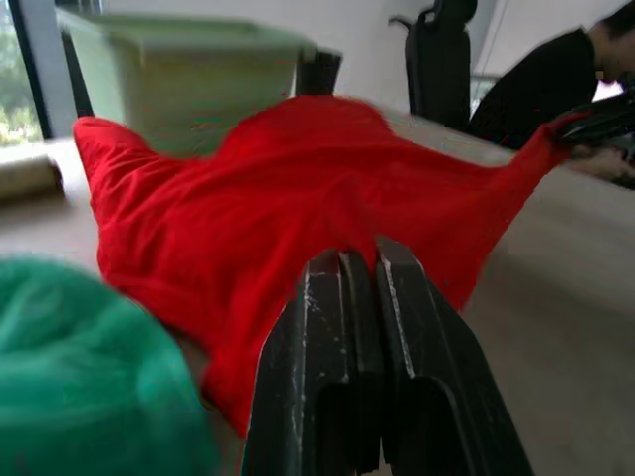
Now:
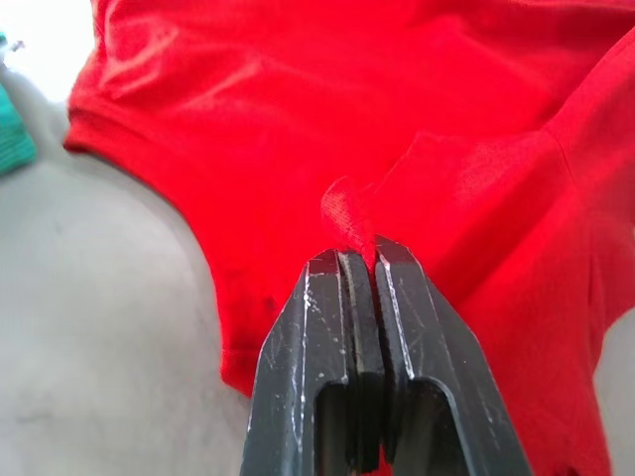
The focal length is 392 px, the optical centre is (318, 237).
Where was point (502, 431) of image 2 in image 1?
on the gripper
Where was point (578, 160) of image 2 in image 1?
out of view
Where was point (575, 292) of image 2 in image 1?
out of view
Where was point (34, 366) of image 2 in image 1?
out of view
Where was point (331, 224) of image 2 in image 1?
moved
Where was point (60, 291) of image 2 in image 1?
out of view
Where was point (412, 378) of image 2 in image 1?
on the gripper
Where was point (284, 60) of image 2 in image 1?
hidden
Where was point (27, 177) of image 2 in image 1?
out of view
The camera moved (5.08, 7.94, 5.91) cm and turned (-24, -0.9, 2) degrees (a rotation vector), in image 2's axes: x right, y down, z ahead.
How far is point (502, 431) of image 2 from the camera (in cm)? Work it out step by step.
Match in image 1: it moves with the camera, so can't triangulate
Estimated depth ≈ 5.2 cm
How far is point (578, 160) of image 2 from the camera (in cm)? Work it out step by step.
Match in image 1: out of view, so can't triangulate
Estimated depth ≈ 13.2 cm
